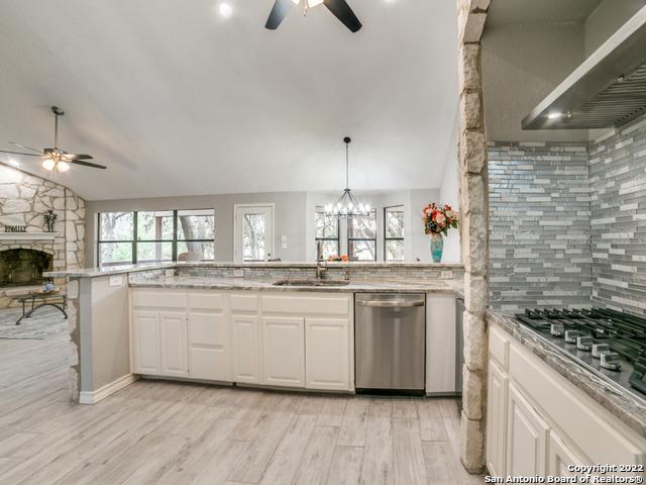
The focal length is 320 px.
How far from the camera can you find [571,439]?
89 centimetres

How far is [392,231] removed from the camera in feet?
22.9

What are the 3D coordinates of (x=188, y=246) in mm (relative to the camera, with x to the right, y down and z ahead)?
(-3211, 84, 7535)

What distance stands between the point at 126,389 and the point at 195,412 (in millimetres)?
832

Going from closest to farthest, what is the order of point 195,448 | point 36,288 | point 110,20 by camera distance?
point 195,448
point 110,20
point 36,288

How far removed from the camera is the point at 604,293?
1.37m

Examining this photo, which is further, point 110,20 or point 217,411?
point 110,20

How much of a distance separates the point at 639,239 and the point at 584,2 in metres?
1.08

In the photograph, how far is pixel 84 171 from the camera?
648cm

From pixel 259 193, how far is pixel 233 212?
0.73m

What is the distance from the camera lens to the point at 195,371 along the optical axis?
8.83 ft

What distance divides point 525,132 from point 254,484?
221 centimetres

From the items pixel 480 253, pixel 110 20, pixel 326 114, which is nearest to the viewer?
pixel 480 253

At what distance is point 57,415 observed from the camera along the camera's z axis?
228 centimetres

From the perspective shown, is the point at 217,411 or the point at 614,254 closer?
the point at 614,254

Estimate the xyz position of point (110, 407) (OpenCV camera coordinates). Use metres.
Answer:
(-1.60, 1.24, 2.38)

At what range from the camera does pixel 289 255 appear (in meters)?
6.85

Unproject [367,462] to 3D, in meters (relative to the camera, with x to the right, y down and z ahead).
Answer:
(0.25, 1.23, 1.77)

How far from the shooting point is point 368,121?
4715 millimetres

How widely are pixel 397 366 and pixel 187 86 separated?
4.29m

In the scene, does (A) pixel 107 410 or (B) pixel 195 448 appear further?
(A) pixel 107 410

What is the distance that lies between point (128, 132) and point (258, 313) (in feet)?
14.5

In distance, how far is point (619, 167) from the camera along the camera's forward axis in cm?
126
